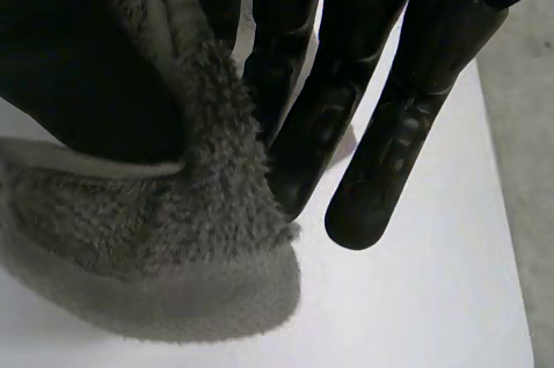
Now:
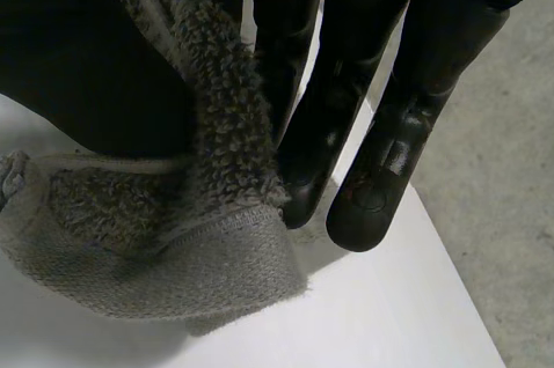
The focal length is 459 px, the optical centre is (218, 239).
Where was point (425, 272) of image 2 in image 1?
[469, 208]
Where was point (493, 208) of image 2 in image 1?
out of view
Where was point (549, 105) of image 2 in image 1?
out of view
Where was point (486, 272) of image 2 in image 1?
[536, 223]
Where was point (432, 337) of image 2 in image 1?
[451, 263]
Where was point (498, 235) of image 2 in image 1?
out of view
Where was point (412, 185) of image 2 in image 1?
[488, 124]
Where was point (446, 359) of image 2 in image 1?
[459, 285]
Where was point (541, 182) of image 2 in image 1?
out of view
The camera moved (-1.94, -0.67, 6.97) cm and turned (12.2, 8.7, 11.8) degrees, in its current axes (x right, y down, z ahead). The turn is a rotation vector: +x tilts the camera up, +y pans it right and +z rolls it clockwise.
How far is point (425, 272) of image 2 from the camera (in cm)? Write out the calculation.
In image 1: (469, 208)
Lens distortion: small
With the camera's turn undone = (469, 208) rotated by (-12.2, -8.7, -11.8) degrees = (384, 264)
Disparity in x = 384 - 425 = -41 px
Pixels from centre = 384 - 218 = 166 px
Depth = (focal length * move right - pixels from centre * move ahead) / disparity = (459 * (-1.94) - 166 * 6.97) / (-41) = (-890.46 - 1157.02) / (-41) = -2047.48 / (-41) = 49.9 cm
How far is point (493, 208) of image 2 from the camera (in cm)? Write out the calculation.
In image 1: out of view, so can't triangulate
Estimated depth: about 56.9 cm
